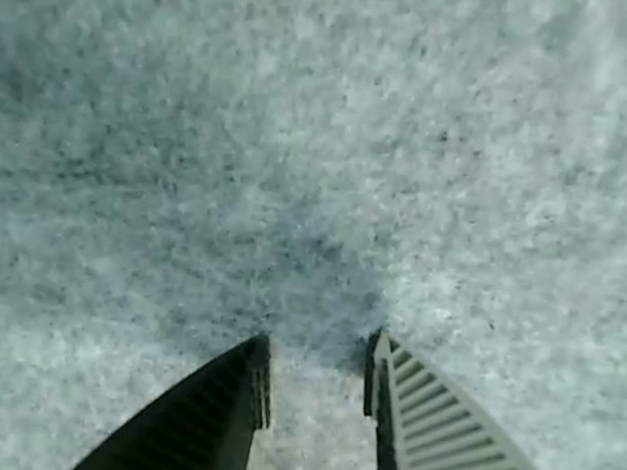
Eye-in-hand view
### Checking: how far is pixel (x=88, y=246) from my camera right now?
Relative to the camera, pixel (x=88, y=246) sits at a depth of 0.111 m.

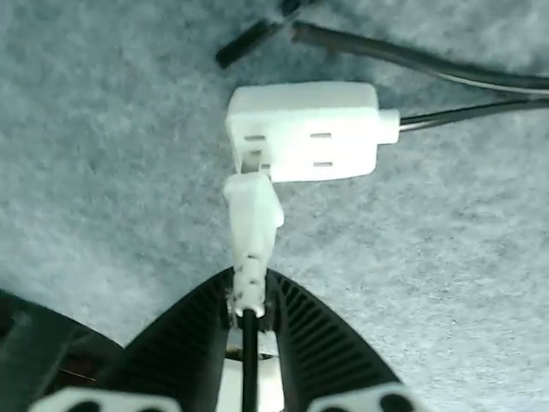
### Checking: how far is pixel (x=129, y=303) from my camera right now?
Relative to the camera, pixel (x=129, y=303) sits at a depth of 0.232 m.

